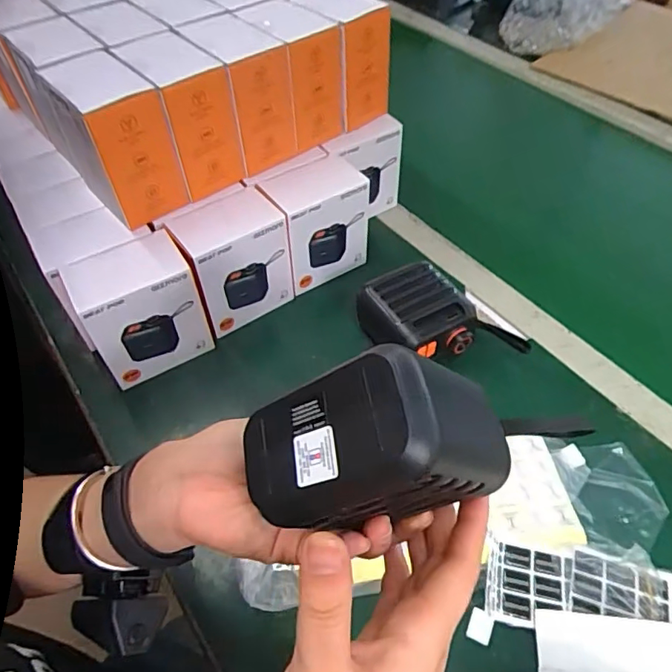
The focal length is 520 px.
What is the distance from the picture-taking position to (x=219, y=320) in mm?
520

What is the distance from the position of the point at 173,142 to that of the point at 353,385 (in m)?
0.352

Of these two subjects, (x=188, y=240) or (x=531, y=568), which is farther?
(x=188, y=240)

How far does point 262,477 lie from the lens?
21.0 cm

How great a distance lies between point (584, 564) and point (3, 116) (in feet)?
2.442

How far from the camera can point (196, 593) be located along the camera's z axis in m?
0.388

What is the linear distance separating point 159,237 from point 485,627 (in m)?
0.410

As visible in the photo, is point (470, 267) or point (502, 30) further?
point (502, 30)

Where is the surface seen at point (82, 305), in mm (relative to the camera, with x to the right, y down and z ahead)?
(-203, -25, 418)

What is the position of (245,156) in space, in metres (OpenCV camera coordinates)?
(-0.088, -0.175, 0.507)

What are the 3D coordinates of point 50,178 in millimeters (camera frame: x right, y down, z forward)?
(-291, -161, 532)

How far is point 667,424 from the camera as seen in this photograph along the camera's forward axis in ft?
1.535

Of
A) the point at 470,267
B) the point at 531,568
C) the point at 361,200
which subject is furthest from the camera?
the point at 470,267

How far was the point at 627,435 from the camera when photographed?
0.458 meters

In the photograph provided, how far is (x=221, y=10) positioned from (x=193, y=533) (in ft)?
1.627

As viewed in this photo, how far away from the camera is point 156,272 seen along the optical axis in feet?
1.433

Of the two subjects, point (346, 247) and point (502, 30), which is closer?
point (346, 247)

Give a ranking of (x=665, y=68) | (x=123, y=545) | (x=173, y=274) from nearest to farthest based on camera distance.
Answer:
(x=123, y=545), (x=173, y=274), (x=665, y=68)

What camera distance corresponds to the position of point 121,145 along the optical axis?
0.422 metres

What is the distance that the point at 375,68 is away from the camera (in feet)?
1.794

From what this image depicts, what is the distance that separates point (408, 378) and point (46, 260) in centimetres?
39.3

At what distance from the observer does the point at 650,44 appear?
93.2 centimetres

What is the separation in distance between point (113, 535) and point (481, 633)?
260mm
